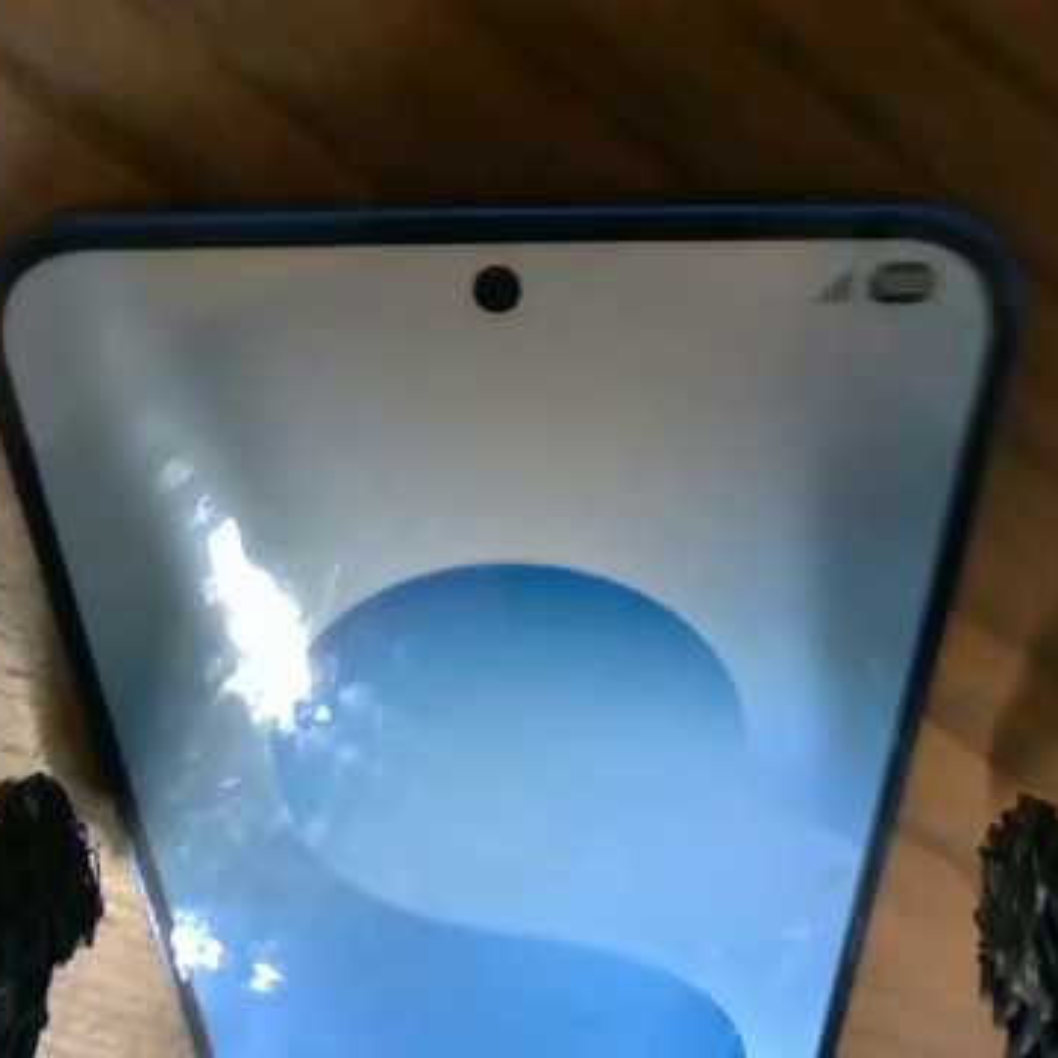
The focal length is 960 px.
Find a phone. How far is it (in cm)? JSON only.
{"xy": [495, 480], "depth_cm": 8.1}
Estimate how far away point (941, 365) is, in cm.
7.7
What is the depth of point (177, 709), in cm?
9.2
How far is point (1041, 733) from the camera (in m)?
0.097
